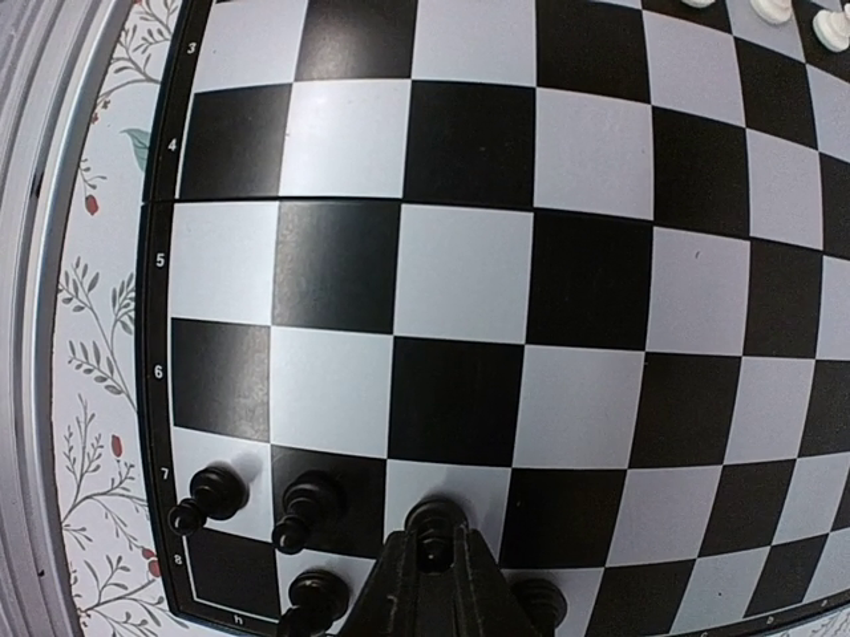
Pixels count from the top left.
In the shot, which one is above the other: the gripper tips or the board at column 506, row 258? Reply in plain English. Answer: In the shot, the board at column 506, row 258 is above the gripper tips.
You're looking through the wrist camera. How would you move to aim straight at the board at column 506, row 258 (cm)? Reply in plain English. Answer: The offset is 1.8 centimetres right and 5.5 centimetres up.
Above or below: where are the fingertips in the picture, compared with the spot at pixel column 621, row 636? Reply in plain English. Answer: The fingertips appear above the spot at pixel column 621, row 636 in the picture.
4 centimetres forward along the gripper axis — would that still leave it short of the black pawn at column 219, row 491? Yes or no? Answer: No
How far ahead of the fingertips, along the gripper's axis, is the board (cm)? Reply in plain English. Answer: Close to 3.9 centimetres.
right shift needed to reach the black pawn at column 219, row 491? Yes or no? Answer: No
